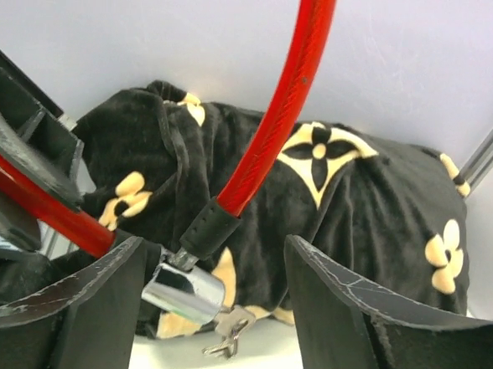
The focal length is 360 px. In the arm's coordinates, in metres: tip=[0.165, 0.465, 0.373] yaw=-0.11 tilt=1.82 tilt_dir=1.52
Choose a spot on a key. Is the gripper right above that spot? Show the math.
Key: at (231, 323)
Spot straight below the gripper: (201, 285)
Offset right in the image ≈ 0.088 m
Offset up in the image ≈ 0.169 m (measured parallel to the ground, though from here the point appears below the landing spot)
Image right, in the arm's axes = (cos(yaw), sin(yaw)) = (cos(-0.11), sin(-0.11)) = (0.994, -0.110)
Image up, in the arm's axes = (-sin(yaw), cos(yaw)) = (0.110, 0.994)
Move = offset right · image right + offset up · image up = 0.088 · (0.994, -0.110) + 0.169 · (0.110, 0.994) = (0.106, 0.158) m
Target = tip + move = (0.165, 0.465) + (0.106, 0.158) = (0.271, 0.623) m
Distance to move = √(0.106² + 0.158²) = 0.190 m
Lined up (within 0.02 m)? 0.190 ≥ 0.02, so no
